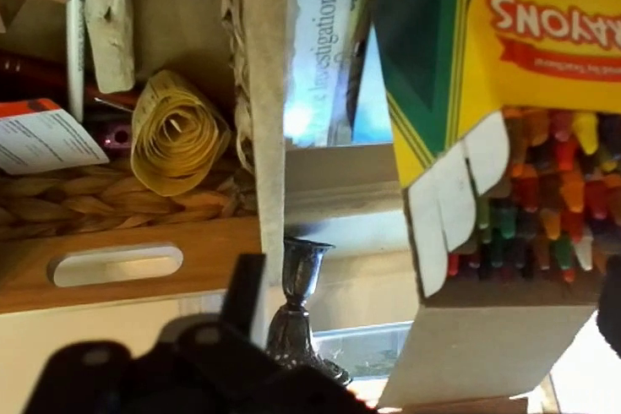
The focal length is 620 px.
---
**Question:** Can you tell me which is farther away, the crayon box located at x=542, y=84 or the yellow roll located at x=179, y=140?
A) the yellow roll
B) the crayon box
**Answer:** A

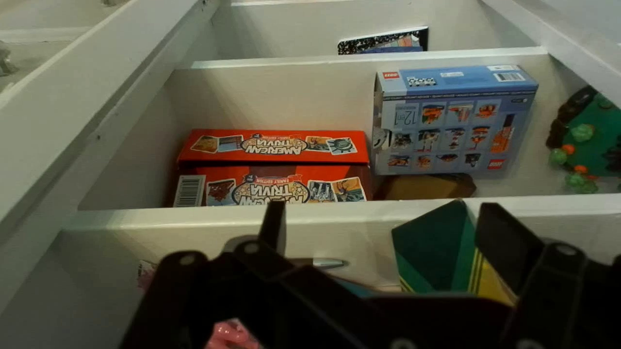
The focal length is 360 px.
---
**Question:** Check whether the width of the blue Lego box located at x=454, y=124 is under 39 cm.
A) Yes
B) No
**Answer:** A

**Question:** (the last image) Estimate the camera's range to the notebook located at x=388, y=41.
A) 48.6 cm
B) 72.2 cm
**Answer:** B

